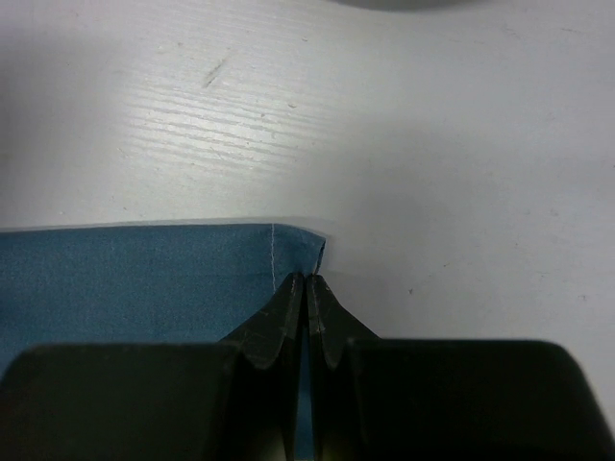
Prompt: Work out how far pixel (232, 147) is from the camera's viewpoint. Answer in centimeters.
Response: Around 15 centimeters.

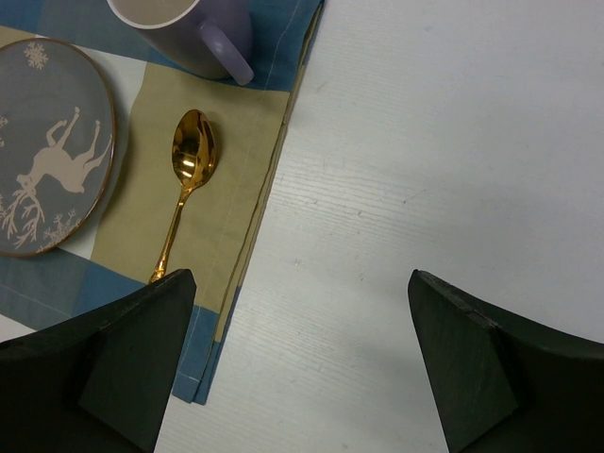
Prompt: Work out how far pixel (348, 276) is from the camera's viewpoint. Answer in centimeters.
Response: Around 29 centimeters.

